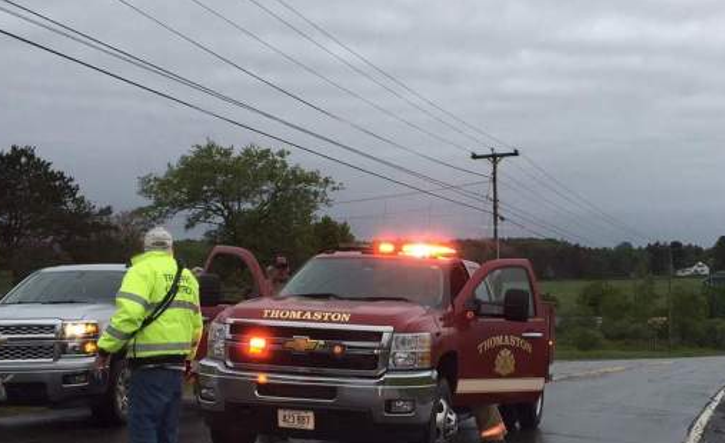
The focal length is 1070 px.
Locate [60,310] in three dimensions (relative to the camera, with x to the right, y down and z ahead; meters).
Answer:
(-3.27, 0.97, 11.94)

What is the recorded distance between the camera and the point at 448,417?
9699 mm

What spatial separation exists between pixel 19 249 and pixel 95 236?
27.4 feet

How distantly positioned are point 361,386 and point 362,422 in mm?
291

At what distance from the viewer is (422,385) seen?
9.08 metres

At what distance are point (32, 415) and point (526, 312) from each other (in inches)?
256

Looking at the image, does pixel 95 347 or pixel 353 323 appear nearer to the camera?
pixel 353 323

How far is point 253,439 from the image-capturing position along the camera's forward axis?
1020 cm

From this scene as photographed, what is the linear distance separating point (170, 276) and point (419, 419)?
2556 millimetres

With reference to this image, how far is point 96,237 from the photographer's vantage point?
80.1 metres

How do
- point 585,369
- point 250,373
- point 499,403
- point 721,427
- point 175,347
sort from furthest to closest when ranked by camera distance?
1. point 585,369
2. point 721,427
3. point 499,403
4. point 250,373
5. point 175,347

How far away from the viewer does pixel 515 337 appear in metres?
11.5

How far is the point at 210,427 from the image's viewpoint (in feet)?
31.7

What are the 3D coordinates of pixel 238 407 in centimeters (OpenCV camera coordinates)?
(-104, 156, 913)

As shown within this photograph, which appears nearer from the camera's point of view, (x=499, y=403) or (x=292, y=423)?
(x=292, y=423)

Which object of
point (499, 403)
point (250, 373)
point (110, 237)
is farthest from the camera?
point (110, 237)

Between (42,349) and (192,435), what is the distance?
1.80 m

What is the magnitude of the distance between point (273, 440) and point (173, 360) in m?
3.58

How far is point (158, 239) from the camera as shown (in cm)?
791

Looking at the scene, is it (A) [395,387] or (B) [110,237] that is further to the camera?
(B) [110,237]

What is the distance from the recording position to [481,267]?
10656 mm

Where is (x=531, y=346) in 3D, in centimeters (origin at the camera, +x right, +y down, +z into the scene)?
(189, 140, 1197)

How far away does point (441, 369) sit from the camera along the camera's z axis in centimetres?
978
